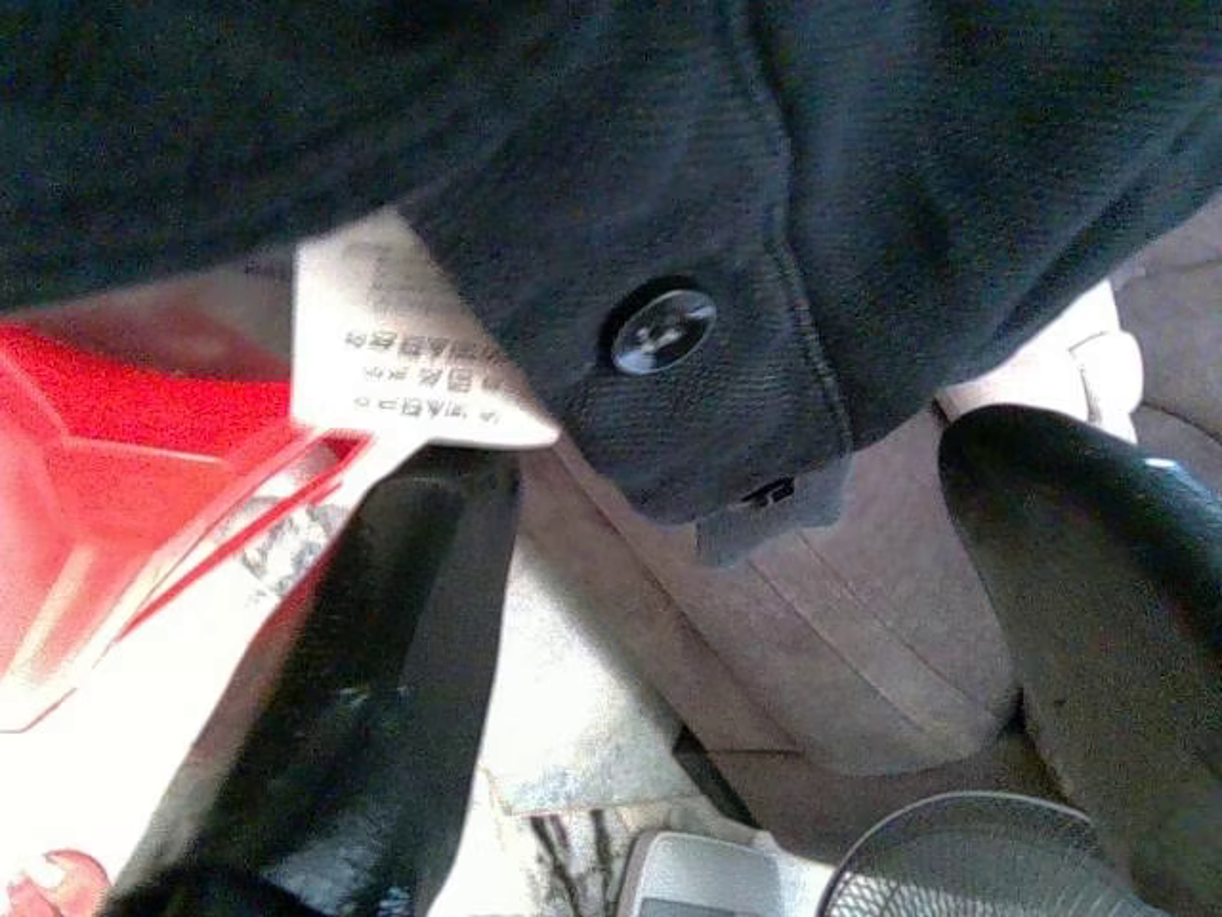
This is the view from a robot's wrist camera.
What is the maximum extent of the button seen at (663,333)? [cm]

I'd say 1.2 centimeters.

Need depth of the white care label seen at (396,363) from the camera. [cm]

8.0 centimeters from the camera.

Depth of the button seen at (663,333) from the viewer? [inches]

3.1 inches from the camera.

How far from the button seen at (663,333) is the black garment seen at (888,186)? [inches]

It's about 1.1 inches.

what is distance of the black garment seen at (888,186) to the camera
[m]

It's about 0.077 meters away.

